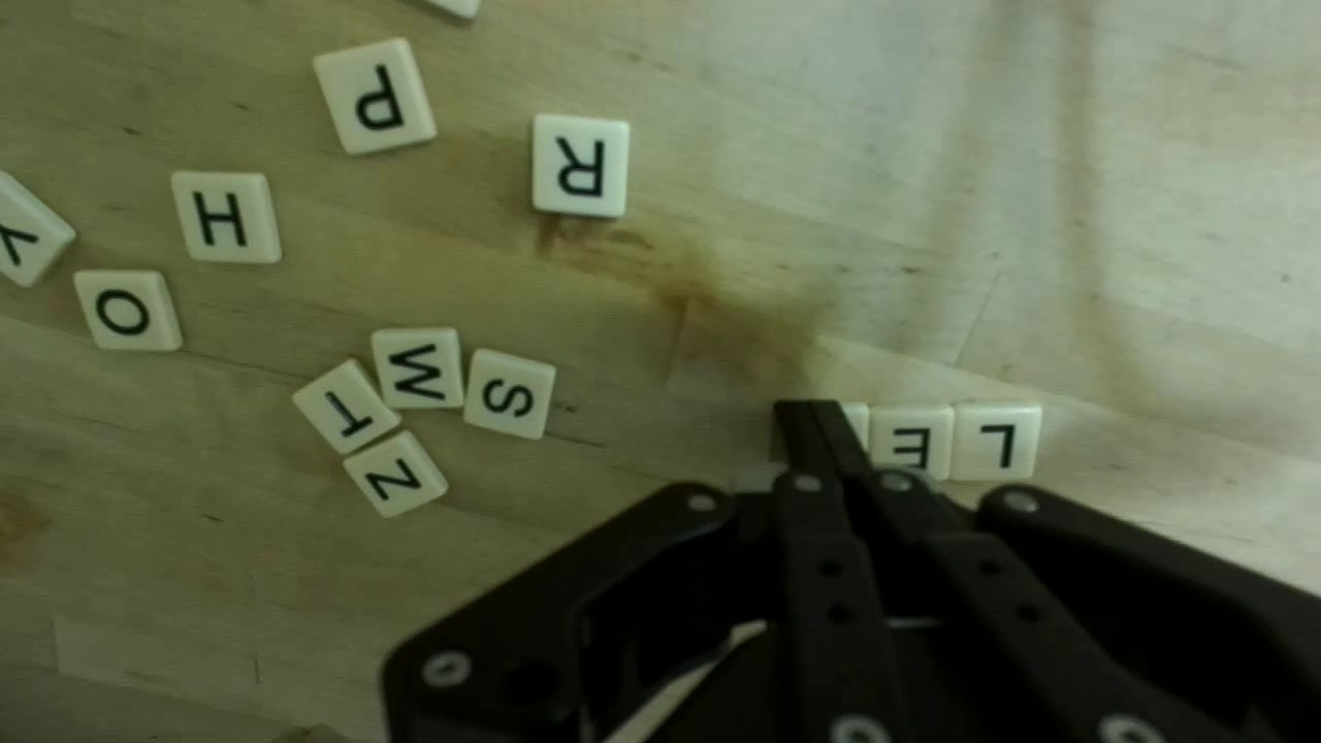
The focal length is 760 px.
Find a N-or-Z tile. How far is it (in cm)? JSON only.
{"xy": [396, 474], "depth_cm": 18.5}
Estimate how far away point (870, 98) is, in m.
0.14
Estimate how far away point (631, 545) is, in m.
0.11
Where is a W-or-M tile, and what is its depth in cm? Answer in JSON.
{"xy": [417, 367], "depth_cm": 17.1}
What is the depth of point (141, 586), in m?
0.21
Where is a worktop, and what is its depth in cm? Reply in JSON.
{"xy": [1187, 237], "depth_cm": 15.2}
